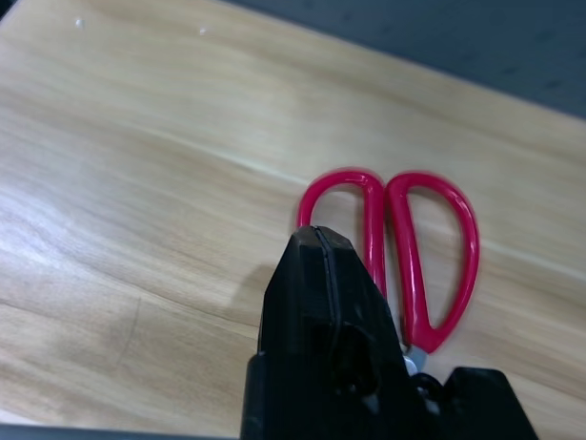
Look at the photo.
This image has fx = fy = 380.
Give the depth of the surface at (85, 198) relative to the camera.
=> Approximately 0.188 meters
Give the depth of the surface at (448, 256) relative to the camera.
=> Approximately 0.185 meters
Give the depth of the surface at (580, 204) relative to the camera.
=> Approximately 0.199 meters
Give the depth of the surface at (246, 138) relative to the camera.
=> Approximately 0.204 meters
